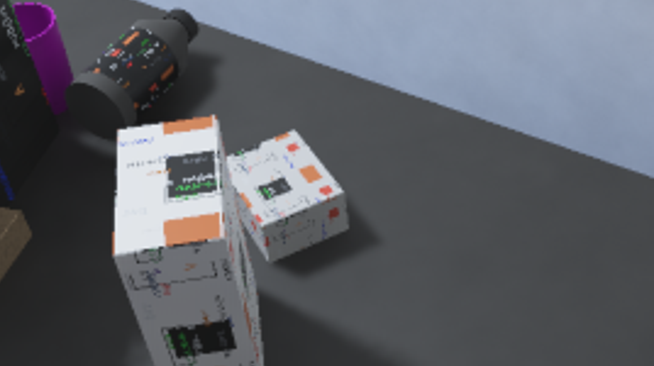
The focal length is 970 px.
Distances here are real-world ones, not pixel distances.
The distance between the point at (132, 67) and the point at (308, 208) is 21.3 centimetres.
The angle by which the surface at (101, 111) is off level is 89°.
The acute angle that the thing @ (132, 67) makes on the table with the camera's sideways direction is 63°.
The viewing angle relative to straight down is 48°.
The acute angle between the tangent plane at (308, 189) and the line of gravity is 89°.
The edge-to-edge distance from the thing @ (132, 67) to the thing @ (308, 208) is 10.3 centimetres.
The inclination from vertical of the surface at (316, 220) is 1°.
